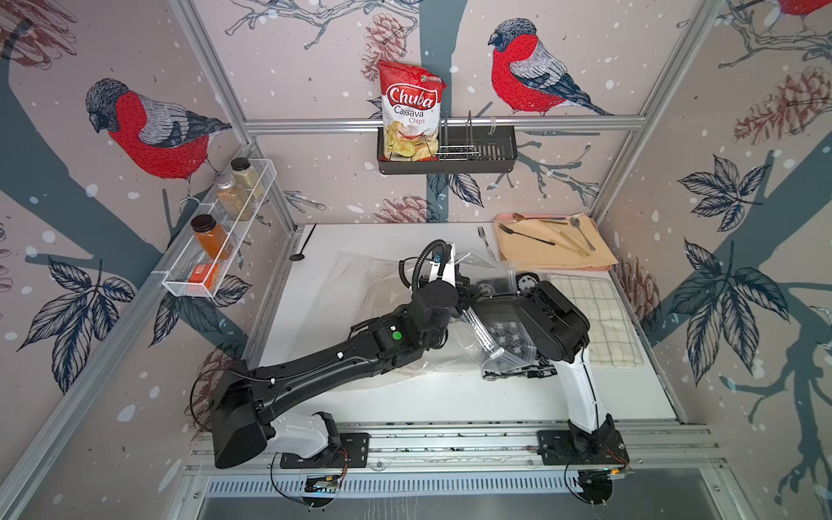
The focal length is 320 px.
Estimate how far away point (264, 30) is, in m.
0.789
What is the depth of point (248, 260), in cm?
100.9
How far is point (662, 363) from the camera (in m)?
0.917
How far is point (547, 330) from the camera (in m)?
0.564
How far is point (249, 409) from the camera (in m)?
0.396
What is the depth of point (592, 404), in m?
0.623
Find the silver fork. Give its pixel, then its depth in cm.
(481, 233), 121.2 cm
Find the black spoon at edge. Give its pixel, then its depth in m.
(299, 257), 1.142 m
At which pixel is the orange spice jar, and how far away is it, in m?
(208, 231), 0.667 m
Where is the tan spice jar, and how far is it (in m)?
(233, 199), 0.762 m
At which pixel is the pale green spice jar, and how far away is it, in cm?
(243, 173), 81.8 cm
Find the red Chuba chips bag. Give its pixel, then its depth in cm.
(411, 97), 79.7 cm
